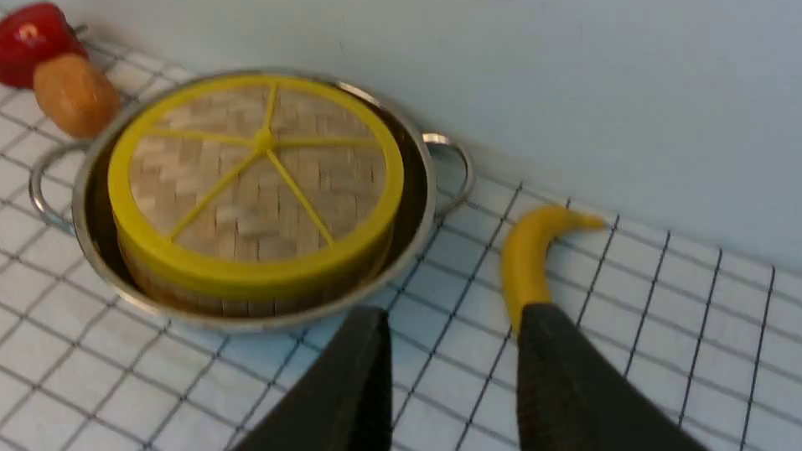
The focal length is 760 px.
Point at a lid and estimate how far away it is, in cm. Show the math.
Location: (256, 167)
Edges: (109, 185), (401, 185)
Span in the image = 401 − 109 = 292 px
Actual span ≈ 22.0 cm
Depth = focal length × actual span ÷ span in the image = 760 × 22.0 ÷ 292 = 57.3 cm
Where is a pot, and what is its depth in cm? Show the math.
Location: (92, 225)
Edges: (96, 272), (416, 127)
Span in the image = √((416 − 96)² + (272 − 127)²) = 351 px
Actual span ≈ 27.6 cm
Depth = focal length × actual span ÷ span in the image = 760 × 27.6 ÷ 351 = 59.8 cm
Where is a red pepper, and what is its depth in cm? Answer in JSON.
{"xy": [33, 37], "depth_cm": 71.1}
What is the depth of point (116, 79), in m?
0.778
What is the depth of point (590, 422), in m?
0.081
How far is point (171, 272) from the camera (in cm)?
53.1
